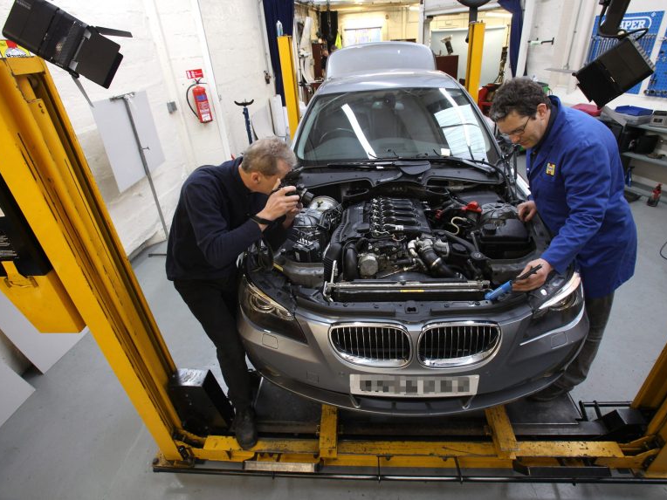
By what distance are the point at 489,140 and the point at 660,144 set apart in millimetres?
3437

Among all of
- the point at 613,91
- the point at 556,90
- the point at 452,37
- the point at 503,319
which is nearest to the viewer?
the point at 503,319

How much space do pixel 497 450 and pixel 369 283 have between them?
0.93 meters

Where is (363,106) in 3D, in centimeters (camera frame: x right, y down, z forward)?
(23, -110, 293)

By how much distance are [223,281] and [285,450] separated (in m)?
0.84

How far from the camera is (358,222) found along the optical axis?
208 cm

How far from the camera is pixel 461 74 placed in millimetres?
9425

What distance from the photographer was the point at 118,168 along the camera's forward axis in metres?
3.30

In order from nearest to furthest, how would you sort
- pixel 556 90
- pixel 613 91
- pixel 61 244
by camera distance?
pixel 61 244 → pixel 613 91 → pixel 556 90

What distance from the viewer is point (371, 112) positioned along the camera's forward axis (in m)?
2.89

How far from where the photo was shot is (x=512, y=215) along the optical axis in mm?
1868

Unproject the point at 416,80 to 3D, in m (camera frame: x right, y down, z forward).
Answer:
(0.66, -1.34, 3.00)

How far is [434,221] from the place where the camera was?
85.5 inches

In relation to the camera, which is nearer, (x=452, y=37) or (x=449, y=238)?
(x=449, y=238)

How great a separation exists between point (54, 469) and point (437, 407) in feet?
6.39

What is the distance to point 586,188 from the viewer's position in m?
1.55

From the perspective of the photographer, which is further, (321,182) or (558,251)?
(321,182)

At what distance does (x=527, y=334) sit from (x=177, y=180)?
4360mm

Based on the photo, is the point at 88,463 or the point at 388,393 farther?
the point at 88,463

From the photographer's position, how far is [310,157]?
107 inches

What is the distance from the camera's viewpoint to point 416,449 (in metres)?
1.70

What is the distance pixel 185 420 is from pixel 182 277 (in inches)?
30.0

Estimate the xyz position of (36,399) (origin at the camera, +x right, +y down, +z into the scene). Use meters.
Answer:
(-1.81, 0.91, 2.39)
